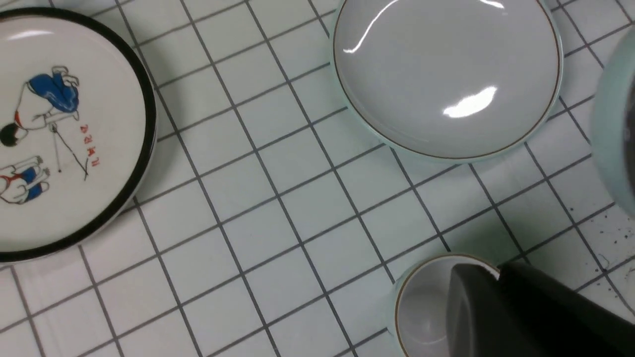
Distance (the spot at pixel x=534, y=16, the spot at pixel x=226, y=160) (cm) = 27.1
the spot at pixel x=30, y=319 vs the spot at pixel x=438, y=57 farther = spot at pixel x=438, y=57
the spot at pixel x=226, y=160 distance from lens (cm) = 34.0
